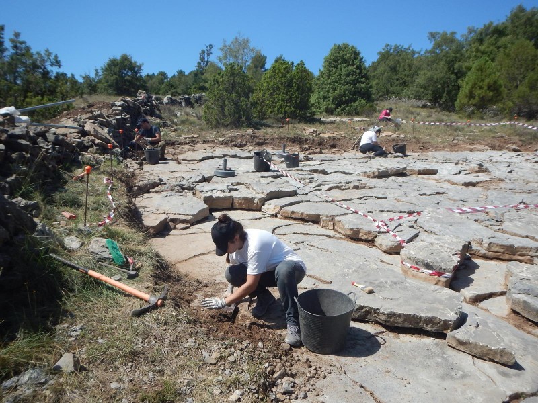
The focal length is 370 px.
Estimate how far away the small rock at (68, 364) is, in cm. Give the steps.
Edge pixels: (53, 366), (79, 366)
Actual size ≈ 16.8 cm
Size in the image = 79 - 53 = 26 px
Depth = focal length × actual size / size in the image = 370 × 16.8 / 26 = 239.1 cm
